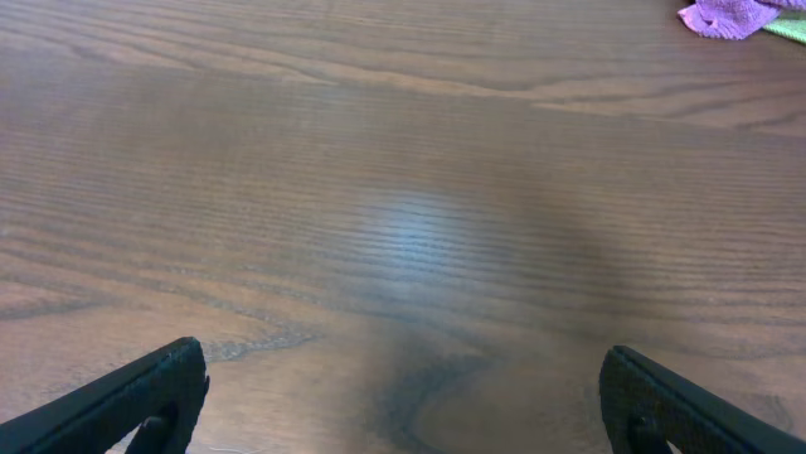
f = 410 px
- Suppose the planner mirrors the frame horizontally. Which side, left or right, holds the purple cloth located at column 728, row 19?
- left
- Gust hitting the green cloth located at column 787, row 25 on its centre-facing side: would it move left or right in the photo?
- right
